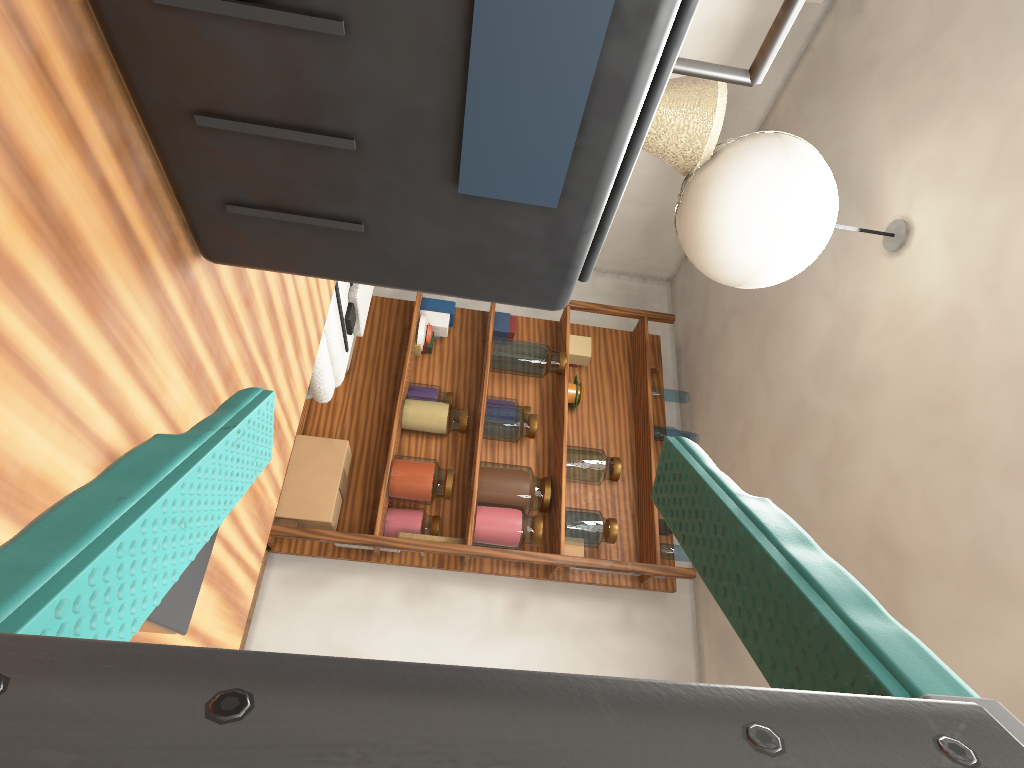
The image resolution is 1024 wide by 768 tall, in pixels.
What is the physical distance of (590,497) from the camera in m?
4.310

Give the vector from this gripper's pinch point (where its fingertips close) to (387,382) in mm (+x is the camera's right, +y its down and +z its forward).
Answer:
(-900, -32, 4314)

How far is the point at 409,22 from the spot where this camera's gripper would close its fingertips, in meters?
0.359

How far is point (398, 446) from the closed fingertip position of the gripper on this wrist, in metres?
4.178

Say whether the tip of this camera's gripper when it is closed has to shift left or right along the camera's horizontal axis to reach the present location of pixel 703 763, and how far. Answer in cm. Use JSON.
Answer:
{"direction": "right", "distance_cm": 3.4}

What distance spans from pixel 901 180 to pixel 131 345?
10.143ft

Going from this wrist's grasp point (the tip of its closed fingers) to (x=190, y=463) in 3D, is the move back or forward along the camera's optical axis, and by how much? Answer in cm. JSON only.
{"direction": "back", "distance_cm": 6.8}

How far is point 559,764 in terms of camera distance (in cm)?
6.3

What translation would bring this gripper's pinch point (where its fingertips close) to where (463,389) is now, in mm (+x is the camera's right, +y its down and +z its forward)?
(-347, 20, 4375)

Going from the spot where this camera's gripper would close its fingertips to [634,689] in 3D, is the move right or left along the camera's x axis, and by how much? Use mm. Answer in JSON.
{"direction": "right", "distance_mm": 28}

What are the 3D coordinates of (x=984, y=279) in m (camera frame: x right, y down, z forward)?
(1.690, -0.374, 2.203)

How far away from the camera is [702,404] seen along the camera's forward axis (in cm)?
455.2

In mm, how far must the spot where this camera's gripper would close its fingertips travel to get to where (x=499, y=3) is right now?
337

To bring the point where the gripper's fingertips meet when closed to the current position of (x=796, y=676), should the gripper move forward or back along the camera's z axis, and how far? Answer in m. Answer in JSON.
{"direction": "back", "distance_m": 0.085}

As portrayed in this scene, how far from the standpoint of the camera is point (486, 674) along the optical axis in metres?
0.073

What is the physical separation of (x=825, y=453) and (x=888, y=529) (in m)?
0.547

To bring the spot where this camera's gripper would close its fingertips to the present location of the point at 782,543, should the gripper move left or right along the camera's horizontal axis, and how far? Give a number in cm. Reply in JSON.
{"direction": "right", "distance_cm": 7.6}

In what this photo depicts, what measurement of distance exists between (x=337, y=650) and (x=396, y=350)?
2094 mm

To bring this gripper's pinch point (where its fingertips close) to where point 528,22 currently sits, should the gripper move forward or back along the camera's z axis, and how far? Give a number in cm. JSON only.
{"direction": "forward", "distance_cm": 20.9}

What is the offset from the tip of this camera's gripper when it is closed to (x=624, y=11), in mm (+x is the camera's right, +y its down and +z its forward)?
(89, -272, 208)
